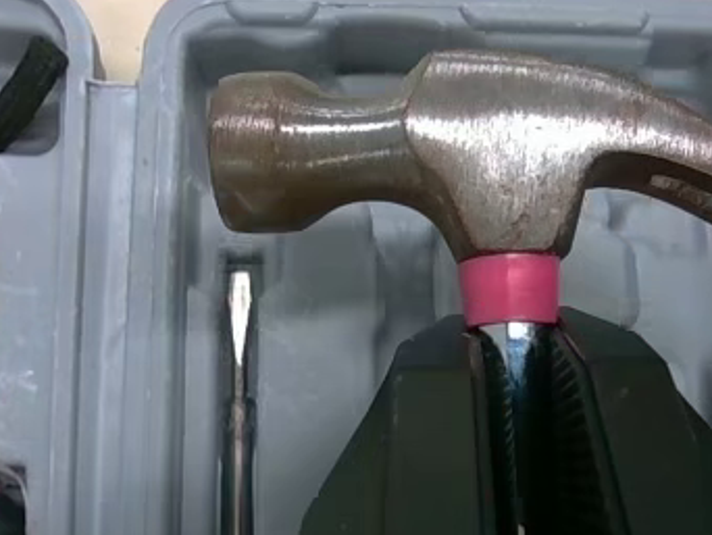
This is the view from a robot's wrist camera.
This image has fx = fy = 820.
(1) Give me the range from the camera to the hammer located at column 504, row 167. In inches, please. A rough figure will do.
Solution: 4 inches
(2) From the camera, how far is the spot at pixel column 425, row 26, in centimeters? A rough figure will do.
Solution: 16 centimeters
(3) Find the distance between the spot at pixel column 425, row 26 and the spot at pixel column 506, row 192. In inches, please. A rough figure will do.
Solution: 3 inches
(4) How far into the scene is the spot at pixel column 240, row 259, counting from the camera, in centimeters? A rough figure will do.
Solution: 15 centimeters
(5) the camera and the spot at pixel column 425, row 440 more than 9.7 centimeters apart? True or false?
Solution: false
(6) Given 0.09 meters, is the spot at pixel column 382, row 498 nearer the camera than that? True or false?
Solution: true
